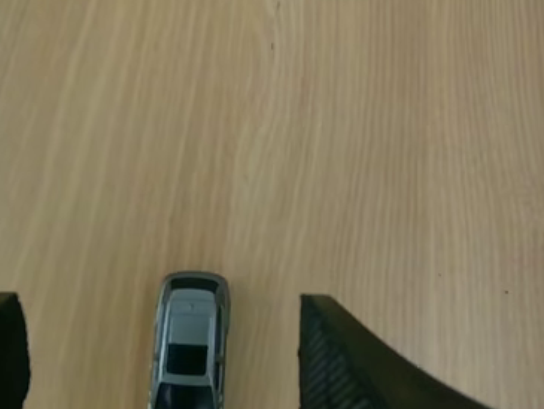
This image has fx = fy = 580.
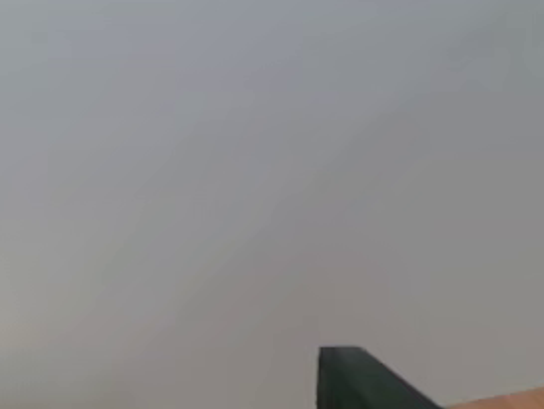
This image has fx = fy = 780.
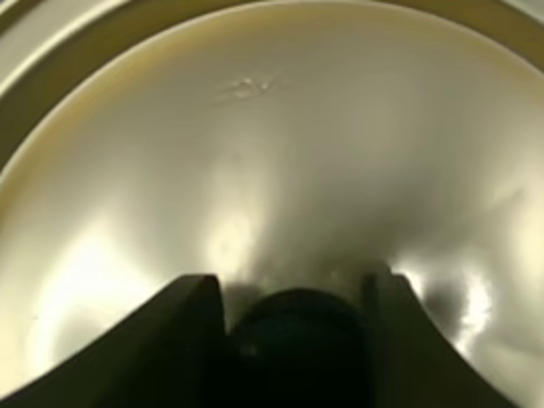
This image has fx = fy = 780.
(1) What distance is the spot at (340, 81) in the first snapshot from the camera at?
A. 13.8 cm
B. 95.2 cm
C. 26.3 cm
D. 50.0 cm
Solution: C. 26.3 cm
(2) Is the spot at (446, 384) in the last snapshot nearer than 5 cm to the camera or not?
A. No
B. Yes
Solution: A. No
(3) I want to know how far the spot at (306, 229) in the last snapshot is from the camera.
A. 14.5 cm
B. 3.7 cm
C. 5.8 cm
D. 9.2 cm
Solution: A. 14.5 cm
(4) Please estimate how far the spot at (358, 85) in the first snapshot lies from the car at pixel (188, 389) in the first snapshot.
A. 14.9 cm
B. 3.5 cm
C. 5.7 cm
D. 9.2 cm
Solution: A. 14.9 cm
